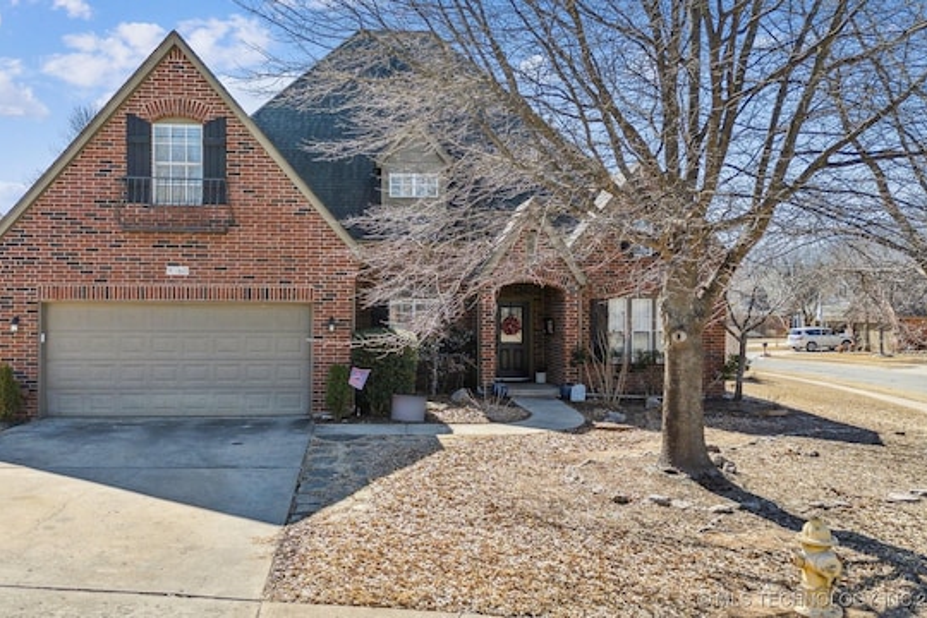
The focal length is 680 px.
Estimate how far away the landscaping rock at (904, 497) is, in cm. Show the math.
Opposite edges: (887, 498), (921, 496)
True span ≈ 35.8 cm
Apparent span = √((921 - 887)² + (498 - 496)²) = 34 px
Depth = focal length · true span / apparent span = 680 · 35.8 / 34 = 716.0 cm
